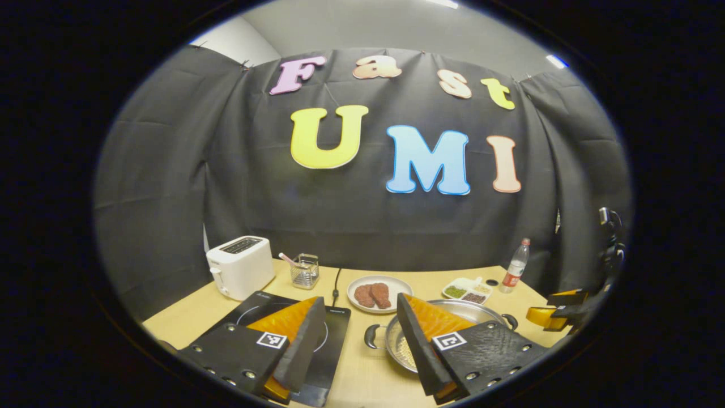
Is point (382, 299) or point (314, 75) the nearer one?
point (382, 299)

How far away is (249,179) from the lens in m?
0.729

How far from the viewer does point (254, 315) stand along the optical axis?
300mm

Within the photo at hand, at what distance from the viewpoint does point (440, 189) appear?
2.338 feet

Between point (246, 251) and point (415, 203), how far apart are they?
25.79 inches

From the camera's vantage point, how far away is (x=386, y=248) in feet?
2.466

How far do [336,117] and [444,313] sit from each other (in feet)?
2.707

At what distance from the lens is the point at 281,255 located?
1.695 feet

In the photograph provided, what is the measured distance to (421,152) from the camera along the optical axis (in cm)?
69.1

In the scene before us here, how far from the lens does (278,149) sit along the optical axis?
71.6 centimetres

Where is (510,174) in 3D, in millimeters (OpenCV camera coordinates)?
(742, -187, 670)

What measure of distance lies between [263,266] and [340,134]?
25.93 inches

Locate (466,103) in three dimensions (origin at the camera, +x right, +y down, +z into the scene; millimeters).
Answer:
(526, -599, 659)

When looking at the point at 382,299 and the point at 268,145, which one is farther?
the point at 268,145

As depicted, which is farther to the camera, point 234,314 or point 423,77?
point 423,77

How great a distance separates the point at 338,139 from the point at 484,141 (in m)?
0.686

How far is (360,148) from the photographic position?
0.701 metres

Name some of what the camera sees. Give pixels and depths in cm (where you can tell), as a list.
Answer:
- cooktop (337,334): 29.7 cm
- pot (481,309)
